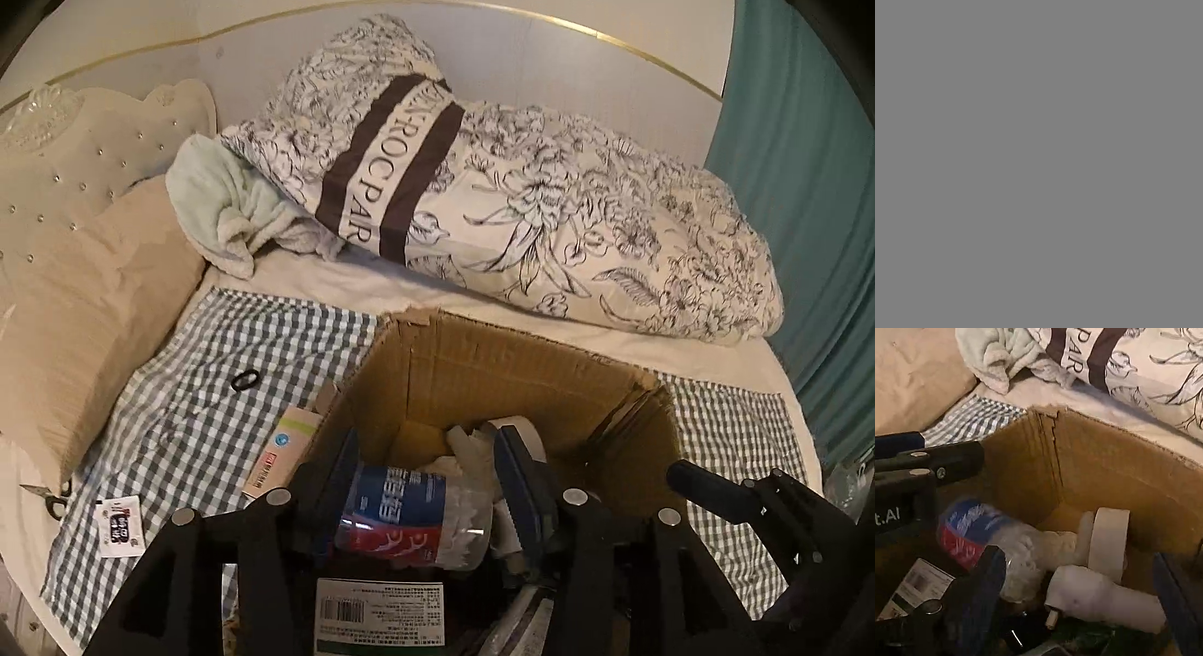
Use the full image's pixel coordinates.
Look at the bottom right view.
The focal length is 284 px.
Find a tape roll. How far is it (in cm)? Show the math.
Pixel: (1109, 537)
Endpoints: (1090, 542), (1125, 547)
Apparent size = √((1125 - 1090)² + (547 - 542)²) = 35 px
Real size ≈ 3.2 cm
Depth = focal length × real size / apparent size = 284 × 3.2 / 35 = 26.0 cm
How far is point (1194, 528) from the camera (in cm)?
23.2
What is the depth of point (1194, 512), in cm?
22.2
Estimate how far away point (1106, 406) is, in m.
0.55
